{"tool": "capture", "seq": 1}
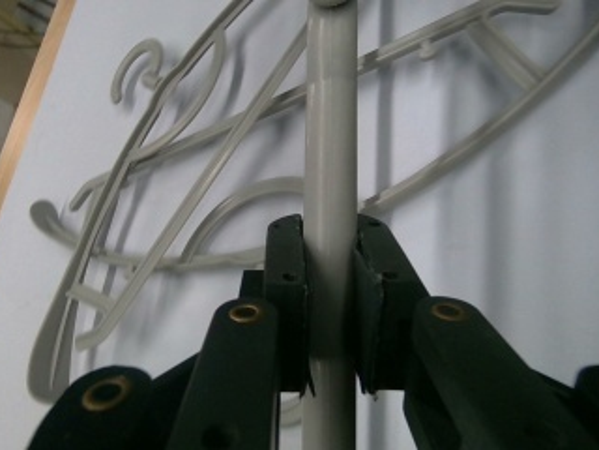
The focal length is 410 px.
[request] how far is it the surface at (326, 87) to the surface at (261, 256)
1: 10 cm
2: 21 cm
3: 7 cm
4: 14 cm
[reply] 4
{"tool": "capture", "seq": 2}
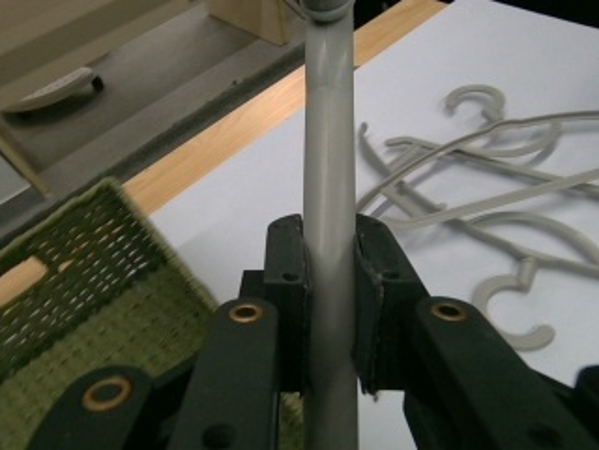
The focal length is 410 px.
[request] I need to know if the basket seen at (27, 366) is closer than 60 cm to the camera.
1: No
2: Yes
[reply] 2
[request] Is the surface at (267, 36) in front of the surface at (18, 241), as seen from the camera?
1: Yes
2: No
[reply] 2
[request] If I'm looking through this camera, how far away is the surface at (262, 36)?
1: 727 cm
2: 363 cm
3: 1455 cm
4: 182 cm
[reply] 4
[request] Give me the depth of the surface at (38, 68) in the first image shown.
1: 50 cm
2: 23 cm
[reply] 1
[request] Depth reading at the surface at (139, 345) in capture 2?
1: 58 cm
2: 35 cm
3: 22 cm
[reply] 2
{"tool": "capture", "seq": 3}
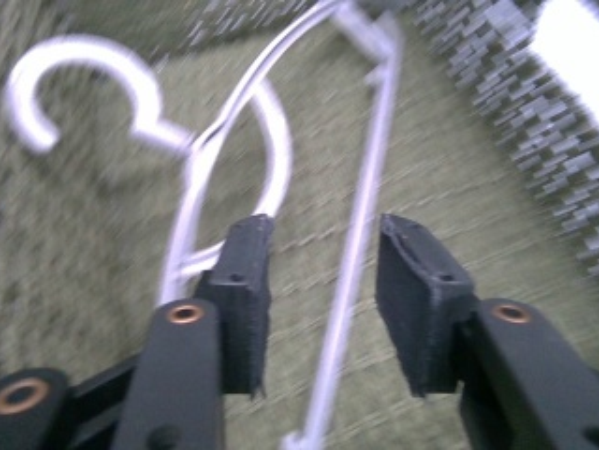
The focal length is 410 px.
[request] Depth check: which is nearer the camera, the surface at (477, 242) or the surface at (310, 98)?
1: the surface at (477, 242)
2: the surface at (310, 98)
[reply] 1
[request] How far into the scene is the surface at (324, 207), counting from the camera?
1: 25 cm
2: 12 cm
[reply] 1
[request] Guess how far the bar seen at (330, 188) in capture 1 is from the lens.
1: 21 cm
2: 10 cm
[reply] 2
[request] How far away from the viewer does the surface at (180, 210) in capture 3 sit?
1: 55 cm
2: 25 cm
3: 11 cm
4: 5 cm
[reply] 2
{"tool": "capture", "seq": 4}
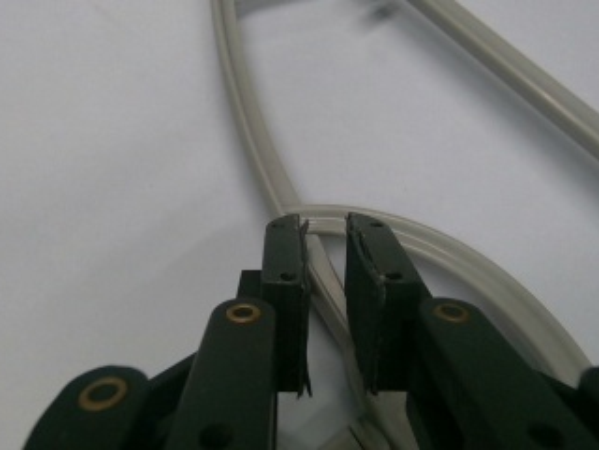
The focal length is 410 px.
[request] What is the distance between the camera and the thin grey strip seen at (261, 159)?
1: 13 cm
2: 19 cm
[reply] 1
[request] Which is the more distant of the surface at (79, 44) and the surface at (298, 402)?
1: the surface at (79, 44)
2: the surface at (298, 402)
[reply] 1
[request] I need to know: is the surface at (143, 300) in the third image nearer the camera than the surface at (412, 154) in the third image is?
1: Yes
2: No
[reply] 1
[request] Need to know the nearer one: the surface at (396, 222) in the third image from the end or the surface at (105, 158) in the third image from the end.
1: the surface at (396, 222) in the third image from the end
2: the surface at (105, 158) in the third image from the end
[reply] 1
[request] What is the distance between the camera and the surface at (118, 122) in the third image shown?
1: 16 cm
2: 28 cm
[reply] 2
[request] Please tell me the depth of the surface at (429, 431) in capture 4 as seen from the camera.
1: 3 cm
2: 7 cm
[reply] 2
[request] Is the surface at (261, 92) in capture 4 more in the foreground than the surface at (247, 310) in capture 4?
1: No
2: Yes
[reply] 1
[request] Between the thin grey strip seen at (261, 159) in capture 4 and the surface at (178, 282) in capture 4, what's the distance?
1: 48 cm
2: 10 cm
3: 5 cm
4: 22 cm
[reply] 3
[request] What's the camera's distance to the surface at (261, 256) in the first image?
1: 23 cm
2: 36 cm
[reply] 1
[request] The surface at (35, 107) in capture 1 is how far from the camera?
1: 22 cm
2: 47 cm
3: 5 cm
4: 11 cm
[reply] 2
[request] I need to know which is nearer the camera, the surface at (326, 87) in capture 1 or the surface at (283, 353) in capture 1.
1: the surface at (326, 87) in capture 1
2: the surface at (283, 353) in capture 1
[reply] 2
